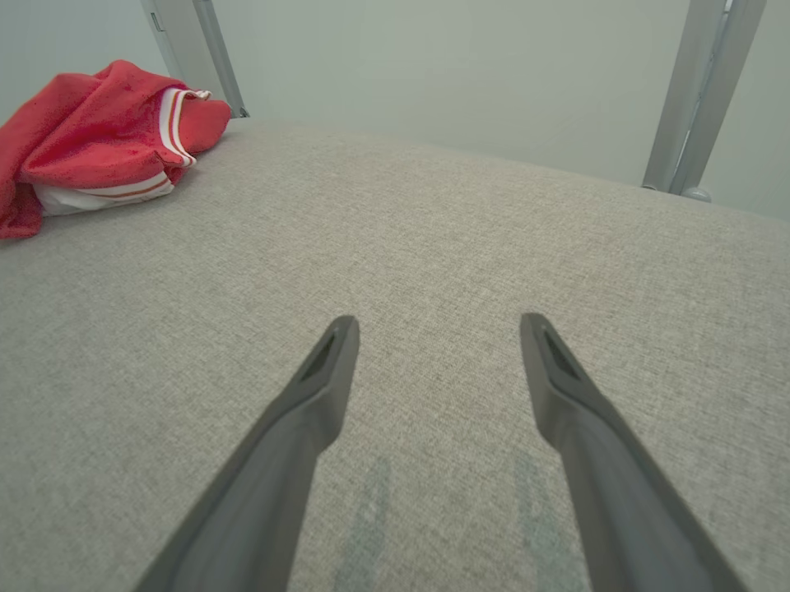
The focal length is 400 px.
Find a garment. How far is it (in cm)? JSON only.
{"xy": [93, 146], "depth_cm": 29.5}
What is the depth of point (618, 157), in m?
0.552
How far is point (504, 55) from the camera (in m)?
0.556
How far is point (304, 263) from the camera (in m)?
0.231
